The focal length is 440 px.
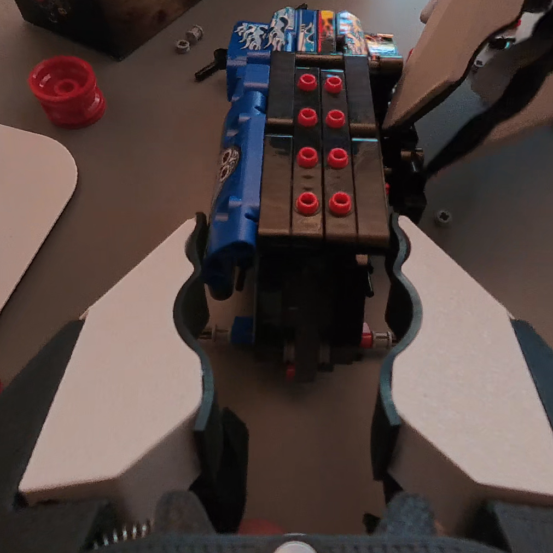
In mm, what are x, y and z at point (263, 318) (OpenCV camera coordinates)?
(-3, 12, 135)

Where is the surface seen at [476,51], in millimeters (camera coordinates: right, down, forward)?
(65, -72, 136)

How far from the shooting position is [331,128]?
126 mm

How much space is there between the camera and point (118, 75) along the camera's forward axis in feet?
0.822

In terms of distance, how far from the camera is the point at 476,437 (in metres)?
0.067

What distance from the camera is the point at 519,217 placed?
0.219m

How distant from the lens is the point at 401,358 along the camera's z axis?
0.081m

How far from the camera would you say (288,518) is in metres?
0.159

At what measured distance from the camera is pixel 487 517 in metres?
0.059

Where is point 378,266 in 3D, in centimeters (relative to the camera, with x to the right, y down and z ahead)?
(4.9, -0.6, 20.5)

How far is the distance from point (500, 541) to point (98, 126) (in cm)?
24.3

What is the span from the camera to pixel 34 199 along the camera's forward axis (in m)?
0.210

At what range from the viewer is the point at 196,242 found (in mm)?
121
